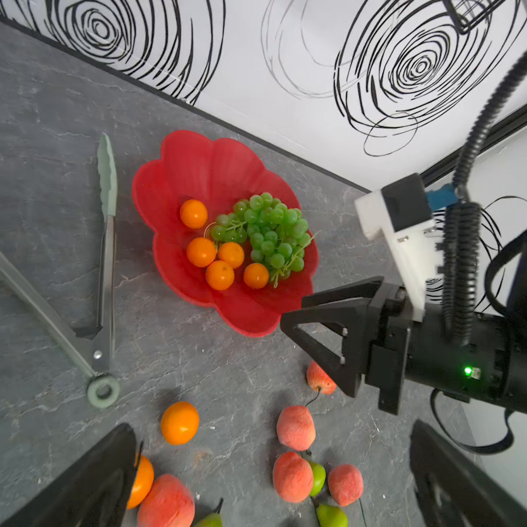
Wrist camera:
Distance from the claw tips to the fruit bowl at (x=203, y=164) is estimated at 0.351 meters.
